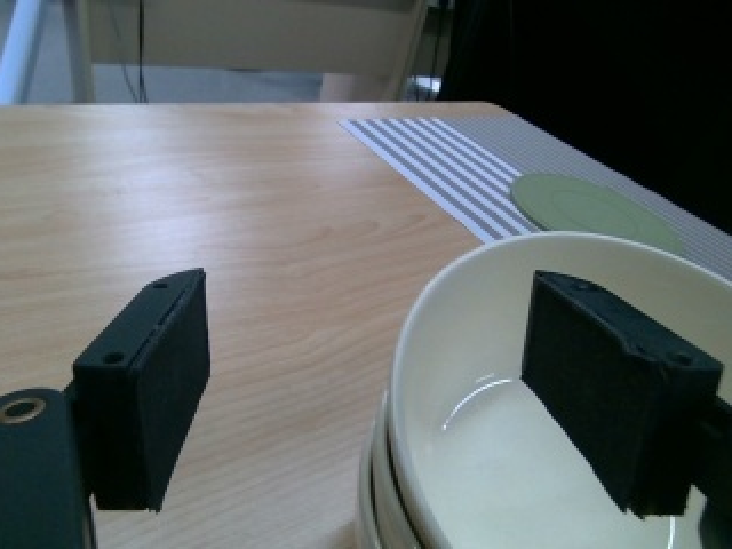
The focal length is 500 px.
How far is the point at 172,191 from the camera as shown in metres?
0.366

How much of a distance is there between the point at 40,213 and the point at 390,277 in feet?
0.776

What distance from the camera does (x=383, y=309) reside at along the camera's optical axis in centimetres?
31.5

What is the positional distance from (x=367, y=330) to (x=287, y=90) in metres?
2.459

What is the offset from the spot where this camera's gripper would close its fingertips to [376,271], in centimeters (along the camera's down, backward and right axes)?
(-1.0, -23.3, 0.7)

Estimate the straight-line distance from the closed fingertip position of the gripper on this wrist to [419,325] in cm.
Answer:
3.2

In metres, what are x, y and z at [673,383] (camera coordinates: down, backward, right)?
(0.014, -0.067, 0.039)

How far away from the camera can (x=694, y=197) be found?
3.961ft

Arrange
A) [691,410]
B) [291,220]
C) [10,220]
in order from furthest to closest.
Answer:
[291,220]
[10,220]
[691,410]

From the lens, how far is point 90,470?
73 millimetres

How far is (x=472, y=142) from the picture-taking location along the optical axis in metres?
0.590

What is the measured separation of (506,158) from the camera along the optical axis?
22.56 inches

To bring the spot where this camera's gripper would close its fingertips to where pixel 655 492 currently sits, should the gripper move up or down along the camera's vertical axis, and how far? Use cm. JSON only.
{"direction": "down", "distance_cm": 2.3}

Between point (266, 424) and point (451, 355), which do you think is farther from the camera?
point (266, 424)

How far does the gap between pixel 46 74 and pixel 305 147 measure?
1.602 m

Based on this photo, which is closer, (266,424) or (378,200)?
(266,424)

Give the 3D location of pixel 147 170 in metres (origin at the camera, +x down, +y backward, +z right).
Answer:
(-0.083, -0.381, -0.174)

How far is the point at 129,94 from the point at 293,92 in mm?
1106

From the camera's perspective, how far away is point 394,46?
1.826 m

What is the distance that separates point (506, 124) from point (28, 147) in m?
0.555

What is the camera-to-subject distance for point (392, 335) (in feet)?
0.983

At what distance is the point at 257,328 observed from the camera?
276 mm

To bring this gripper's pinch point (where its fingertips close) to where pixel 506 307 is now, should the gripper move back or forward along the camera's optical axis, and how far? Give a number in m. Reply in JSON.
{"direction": "forward", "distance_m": 0.062}

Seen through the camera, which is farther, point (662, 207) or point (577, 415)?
point (662, 207)

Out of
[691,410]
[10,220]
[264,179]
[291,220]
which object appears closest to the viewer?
[691,410]

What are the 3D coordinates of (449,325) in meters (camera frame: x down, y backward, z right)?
(0.017, -0.163, 0.026)

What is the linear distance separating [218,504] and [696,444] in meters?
0.177
